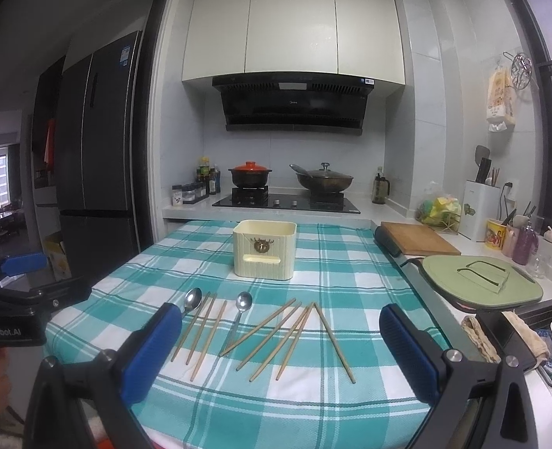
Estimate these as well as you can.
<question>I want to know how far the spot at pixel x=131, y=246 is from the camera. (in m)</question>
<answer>1.159 m</answer>
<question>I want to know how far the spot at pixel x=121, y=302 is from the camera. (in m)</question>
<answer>0.462 m</answer>
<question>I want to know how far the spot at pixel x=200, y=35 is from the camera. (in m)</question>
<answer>1.050 m</answer>
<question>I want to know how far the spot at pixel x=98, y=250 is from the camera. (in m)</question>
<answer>1.215 m</answer>
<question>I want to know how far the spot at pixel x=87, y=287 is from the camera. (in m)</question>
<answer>0.129 m</answer>
